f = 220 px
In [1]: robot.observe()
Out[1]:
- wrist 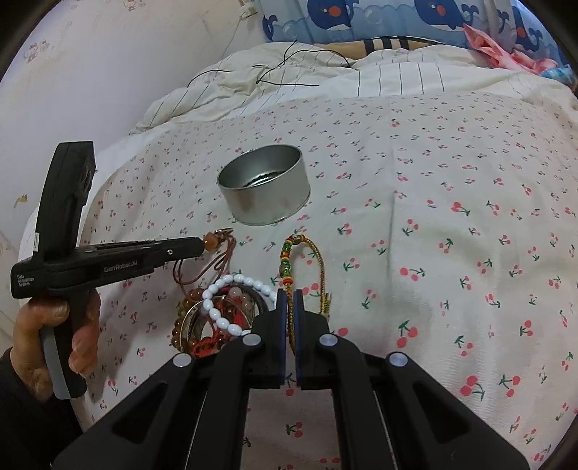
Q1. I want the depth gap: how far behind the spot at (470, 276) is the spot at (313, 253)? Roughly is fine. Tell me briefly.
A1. It's 60 millimeters farther away.

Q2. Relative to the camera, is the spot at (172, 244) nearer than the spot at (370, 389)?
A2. No.

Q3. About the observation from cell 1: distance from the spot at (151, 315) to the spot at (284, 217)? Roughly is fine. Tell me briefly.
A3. About 182 millimeters, straight-line.

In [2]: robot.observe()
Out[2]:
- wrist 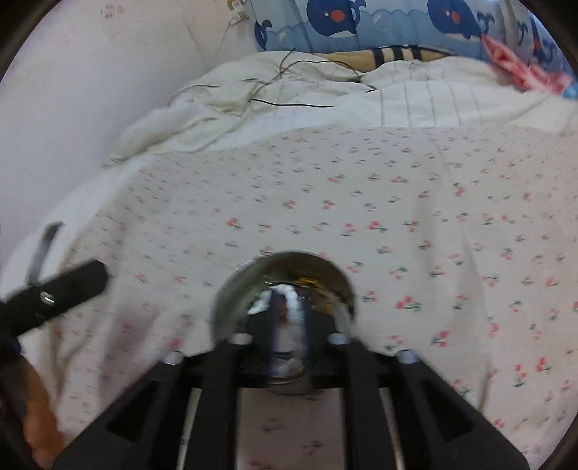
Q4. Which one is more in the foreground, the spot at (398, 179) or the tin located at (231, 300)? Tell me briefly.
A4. the tin located at (231, 300)

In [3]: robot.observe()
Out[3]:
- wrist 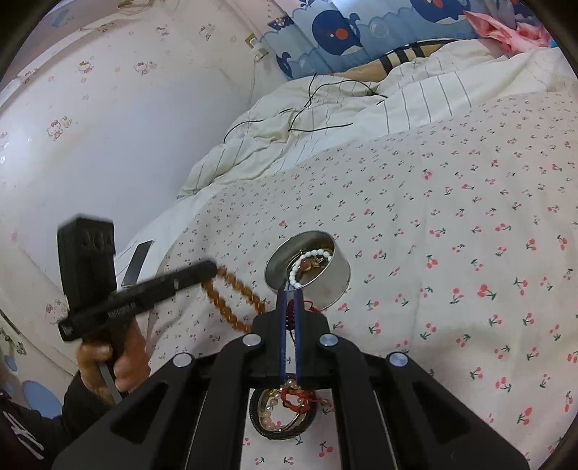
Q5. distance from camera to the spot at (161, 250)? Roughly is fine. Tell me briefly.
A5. Its depth is about 502 millimeters.

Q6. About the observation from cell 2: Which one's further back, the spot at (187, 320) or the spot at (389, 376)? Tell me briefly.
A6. I'd go with the spot at (187, 320).

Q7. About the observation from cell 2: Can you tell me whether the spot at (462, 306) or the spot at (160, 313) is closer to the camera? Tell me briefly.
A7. Looks like the spot at (462, 306).

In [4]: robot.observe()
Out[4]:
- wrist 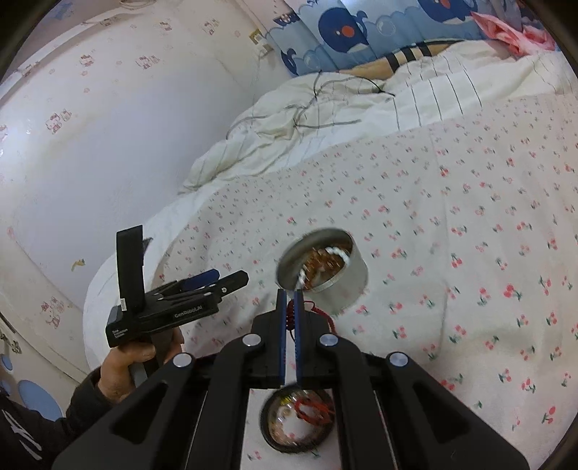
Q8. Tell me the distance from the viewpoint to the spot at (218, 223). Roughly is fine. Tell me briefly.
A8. 555 millimeters from the camera.

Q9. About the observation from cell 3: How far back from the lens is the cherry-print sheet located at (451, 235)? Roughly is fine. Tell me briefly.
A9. Approximately 191 millimeters.

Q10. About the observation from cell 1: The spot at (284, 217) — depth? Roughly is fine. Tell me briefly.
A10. About 234 millimeters from the camera.

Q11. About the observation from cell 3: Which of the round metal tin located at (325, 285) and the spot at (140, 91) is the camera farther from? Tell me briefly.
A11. My answer is the spot at (140, 91).

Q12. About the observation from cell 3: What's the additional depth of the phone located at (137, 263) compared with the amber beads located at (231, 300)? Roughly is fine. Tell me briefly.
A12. It's 147 millimeters deeper.

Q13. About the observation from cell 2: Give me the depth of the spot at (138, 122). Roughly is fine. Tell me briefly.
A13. Approximately 471 millimeters.

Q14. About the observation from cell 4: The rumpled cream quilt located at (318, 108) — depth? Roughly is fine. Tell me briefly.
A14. It's 684 millimeters away.

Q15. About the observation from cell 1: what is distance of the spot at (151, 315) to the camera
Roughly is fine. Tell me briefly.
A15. About 197 millimeters from the camera.

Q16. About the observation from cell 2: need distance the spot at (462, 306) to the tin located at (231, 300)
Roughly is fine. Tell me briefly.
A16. Roughly 174 millimeters.

